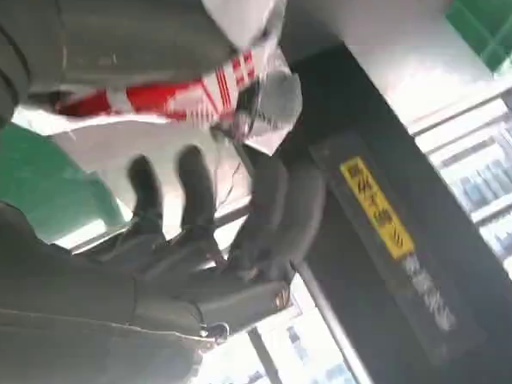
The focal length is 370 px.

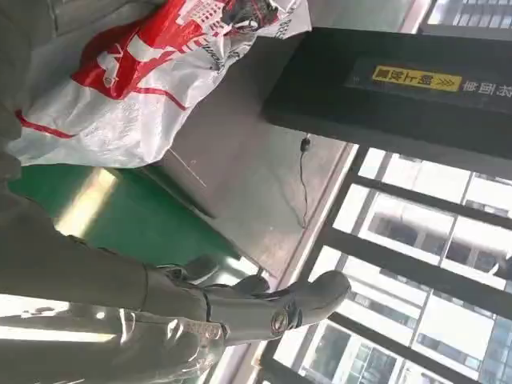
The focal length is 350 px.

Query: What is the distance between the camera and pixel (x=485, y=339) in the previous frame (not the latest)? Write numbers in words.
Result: Two hundred eighty-one millimetres
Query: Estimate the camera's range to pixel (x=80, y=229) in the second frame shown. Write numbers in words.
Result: Three hundred thirty-five millimetres
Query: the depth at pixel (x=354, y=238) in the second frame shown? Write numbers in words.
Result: Three thousand seventy-eight millimetres
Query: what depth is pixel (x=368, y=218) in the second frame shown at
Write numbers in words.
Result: Three thousand one hundred forty millimetres
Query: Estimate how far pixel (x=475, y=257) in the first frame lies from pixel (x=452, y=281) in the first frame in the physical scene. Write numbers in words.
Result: Thirty millimetres
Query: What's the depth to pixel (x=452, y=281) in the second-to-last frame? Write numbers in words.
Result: Two hundred ninety-seven millimetres
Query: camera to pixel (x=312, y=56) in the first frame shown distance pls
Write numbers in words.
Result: Three hundred seventy-seven millimetres
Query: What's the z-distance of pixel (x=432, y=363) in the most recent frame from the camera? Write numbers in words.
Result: Two thousand four hundred fifty-one millimetres
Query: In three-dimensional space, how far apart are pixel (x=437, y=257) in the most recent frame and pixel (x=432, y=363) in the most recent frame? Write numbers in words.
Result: Eight hundred two millimetres
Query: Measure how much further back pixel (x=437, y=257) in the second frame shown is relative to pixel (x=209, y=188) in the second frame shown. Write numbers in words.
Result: Two thousand three hundred eighty-nine millimetres
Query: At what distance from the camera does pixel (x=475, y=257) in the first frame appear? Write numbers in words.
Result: Three hundred four millimetres
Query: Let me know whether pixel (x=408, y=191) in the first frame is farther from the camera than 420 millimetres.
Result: No
